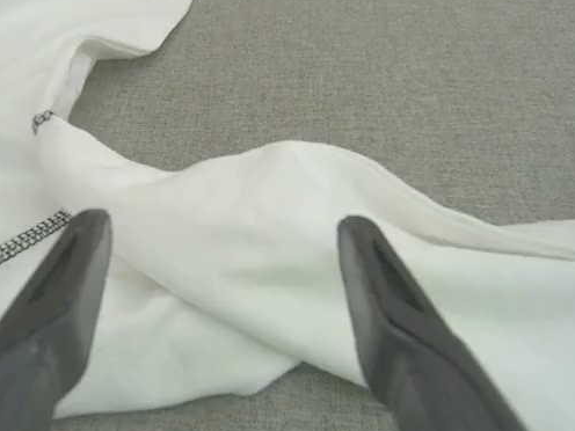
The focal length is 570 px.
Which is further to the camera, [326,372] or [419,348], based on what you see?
[326,372]

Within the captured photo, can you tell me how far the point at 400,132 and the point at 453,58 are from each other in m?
0.058

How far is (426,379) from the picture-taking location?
79mm

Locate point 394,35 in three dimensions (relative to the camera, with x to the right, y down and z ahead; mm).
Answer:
(49, -84, 270)

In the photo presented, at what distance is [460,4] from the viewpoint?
0.289 meters

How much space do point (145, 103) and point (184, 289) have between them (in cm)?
10.5

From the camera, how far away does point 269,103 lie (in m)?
0.232

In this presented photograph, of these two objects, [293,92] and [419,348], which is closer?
[419,348]

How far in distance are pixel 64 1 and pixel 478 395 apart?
267mm

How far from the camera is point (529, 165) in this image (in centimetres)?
21.3

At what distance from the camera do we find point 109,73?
248 millimetres

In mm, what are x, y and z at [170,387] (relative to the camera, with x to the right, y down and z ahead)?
(-32, 47, 154)

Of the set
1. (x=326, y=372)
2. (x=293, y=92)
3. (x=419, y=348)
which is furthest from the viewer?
(x=293, y=92)

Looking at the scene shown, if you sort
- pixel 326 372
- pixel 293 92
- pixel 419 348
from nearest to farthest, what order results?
pixel 419 348 → pixel 326 372 → pixel 293 92

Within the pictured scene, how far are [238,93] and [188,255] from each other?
102 millimetres

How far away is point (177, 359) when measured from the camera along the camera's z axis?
15.6 centimetres

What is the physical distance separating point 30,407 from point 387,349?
4.9 centimetres

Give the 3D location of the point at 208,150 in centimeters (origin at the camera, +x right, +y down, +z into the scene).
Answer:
(-3.0, -2.5, 21.2)

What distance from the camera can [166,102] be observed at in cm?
23.3

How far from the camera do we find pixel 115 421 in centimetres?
15.1

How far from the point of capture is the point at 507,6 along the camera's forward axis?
0.287 metres

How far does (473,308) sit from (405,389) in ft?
0.300
